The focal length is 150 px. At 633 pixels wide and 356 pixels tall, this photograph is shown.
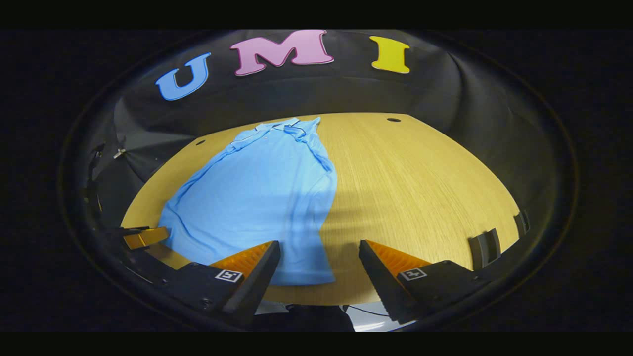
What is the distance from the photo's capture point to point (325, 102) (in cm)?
55.7

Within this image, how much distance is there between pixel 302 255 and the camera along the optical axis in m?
0.155

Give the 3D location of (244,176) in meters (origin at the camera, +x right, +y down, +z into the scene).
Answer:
(-0.150, -0.031, 0.282)

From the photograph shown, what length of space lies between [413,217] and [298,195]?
0.176 m

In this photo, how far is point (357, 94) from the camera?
506 millimetres

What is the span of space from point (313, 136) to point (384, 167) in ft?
0.751

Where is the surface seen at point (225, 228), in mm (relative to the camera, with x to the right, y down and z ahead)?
(-138, 66, 187)

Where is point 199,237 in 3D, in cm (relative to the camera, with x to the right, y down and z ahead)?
(-19.3, 8.8, 17.0)

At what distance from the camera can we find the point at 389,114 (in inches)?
22.28

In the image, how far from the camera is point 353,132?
0.406 m

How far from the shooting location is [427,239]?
142 mm

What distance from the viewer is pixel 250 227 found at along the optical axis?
0.189 meters

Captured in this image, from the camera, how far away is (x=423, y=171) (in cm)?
23.9

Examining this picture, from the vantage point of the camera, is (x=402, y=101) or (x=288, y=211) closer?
(x=288, y=211)

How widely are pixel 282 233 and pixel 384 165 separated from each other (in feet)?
0.748

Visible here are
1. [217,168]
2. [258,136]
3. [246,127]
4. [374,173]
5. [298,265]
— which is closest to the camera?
[298,265]

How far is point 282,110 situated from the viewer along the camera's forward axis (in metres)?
0.587

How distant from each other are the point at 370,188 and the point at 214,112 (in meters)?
0.803

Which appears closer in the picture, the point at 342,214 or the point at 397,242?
the point at 397,242

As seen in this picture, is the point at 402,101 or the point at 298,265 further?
the point at 402,101

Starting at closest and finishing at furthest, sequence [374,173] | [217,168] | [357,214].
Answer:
[357,214] < [374,173] < [217,168]

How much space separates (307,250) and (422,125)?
0.690 meters

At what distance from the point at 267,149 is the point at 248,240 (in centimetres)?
28.2
